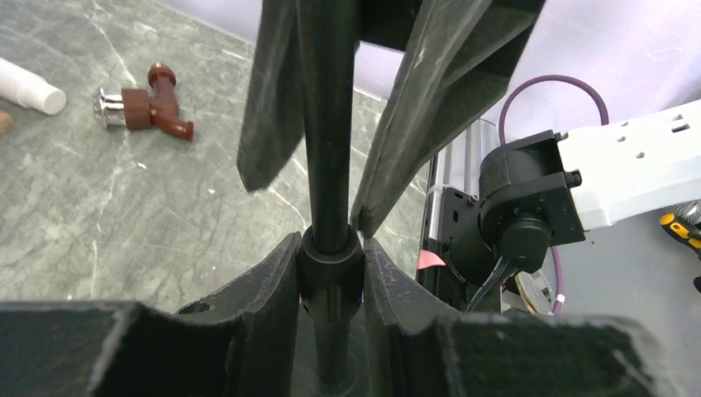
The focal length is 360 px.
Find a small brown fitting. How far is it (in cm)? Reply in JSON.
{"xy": [150, 111], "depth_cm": 33.8}
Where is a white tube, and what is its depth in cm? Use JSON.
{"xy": [25, 88], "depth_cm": 30.9}
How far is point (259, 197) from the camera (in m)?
0.35
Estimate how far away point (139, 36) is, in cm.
43.5
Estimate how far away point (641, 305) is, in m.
0.42
